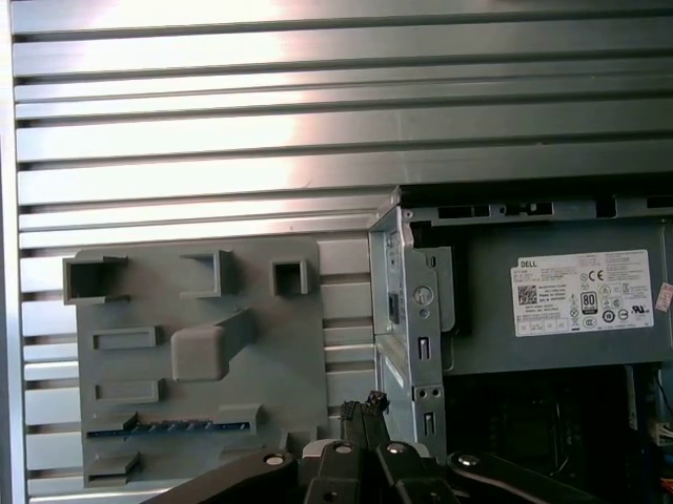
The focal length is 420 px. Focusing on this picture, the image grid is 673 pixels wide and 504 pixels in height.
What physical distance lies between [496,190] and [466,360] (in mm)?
91

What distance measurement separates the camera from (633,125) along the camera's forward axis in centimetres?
39.1

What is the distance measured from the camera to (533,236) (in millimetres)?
225

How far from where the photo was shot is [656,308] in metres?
0.226

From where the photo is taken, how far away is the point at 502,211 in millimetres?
215

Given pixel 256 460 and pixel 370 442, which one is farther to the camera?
pixel 370 442

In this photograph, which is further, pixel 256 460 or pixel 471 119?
pixel 471 119

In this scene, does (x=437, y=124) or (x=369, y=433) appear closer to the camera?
(x=369, y=433)

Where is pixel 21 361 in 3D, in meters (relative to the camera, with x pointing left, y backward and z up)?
(0.284, -0.374, -0.095)

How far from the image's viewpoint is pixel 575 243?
226mm

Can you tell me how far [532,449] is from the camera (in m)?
0.359

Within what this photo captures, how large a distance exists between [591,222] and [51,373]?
0.441 meters

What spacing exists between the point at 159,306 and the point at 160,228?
71mm

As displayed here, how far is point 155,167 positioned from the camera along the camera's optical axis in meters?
0.381

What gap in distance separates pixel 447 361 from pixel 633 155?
31.6cm

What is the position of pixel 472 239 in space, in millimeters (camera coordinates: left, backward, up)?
(-74, -223, 10)

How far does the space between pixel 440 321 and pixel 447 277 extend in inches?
0.89

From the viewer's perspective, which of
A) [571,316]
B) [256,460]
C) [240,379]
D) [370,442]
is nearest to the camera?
[256,460]

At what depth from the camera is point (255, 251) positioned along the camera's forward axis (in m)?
0.375

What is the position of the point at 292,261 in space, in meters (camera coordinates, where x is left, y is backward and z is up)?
(0.034, -0.337, -0.003)

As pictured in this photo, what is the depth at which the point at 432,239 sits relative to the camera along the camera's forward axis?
8.41 inches

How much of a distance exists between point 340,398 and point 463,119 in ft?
0.926

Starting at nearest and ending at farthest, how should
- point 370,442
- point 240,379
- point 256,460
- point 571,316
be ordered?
point 256,460 → point 370,442 → point 571,316 → point 240,379
